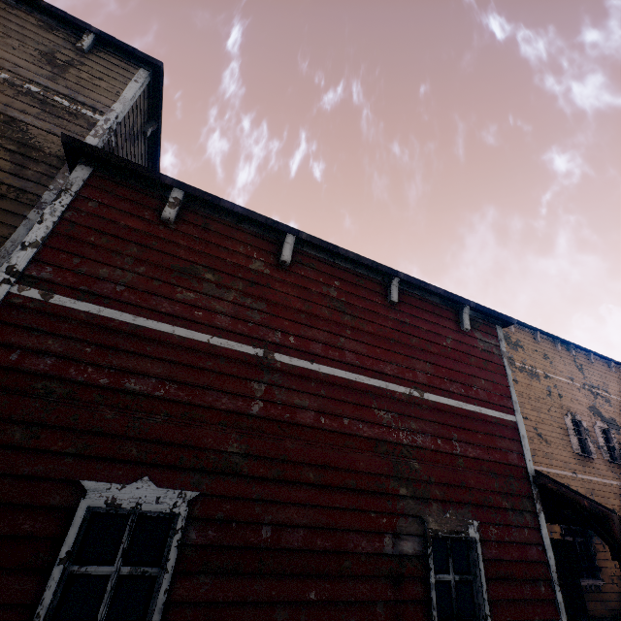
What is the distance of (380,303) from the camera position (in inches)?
218

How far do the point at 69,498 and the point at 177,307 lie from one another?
2.15 metres

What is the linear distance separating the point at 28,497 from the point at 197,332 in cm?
209

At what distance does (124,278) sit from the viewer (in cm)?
383

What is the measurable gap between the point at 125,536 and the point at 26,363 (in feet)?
6.34

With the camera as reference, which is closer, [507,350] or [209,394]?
[209,394]

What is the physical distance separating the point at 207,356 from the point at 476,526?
4.53 meters

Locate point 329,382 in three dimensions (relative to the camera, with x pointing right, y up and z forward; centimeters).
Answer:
(27, -103, 444)

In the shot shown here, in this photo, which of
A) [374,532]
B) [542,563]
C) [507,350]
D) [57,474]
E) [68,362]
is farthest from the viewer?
[507,350]

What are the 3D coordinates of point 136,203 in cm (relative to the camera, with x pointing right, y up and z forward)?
(-243, 150, 434)

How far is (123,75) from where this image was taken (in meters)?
6.43

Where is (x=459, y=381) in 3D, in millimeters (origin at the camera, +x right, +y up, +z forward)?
(2663, -1275, 5551)

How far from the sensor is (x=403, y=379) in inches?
199

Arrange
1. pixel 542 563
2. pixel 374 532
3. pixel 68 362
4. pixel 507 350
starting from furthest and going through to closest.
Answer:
1. pixel 507 350
2. pixel 542 563
3. pixel 374 532
4. pixel 68 362

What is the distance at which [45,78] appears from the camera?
5.61 m

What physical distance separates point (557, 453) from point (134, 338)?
1507 centimetres

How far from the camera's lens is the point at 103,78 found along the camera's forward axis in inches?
243

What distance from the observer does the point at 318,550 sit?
137 inches

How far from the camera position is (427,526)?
13.6ft

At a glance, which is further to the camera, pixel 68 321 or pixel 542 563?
pixel 542 563

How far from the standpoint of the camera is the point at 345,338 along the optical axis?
491 cm

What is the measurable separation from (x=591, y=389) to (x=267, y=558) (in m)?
18.1

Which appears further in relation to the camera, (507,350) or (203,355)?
(507,350)
